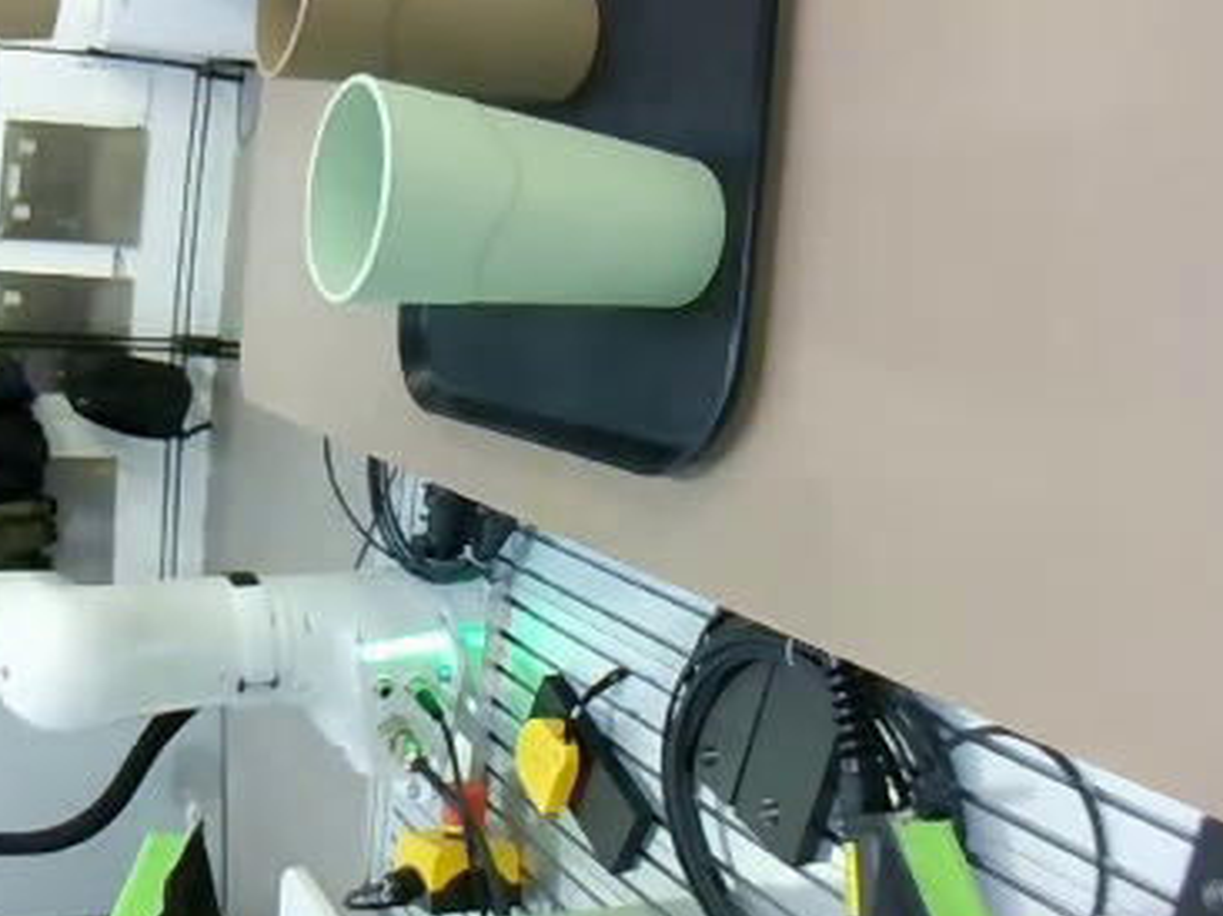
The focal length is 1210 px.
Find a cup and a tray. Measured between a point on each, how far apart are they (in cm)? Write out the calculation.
Cup: at (449, 202), depth ≈ 42.4 cm
Tray: at (619, 386), depth ≈ 56.9 cm
Gap in the image plane ≈ 9.0 cm
Depth gap = 56.9 - 42.4 = 14.5 cm
Distance = sqrt(gap in the image plane^2 + depth gap^2) = sqrt(9.0^2 + 14.5^2) = 17.1 cm
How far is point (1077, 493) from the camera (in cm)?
34.6
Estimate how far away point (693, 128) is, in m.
0.513
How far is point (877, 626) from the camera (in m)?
0.424
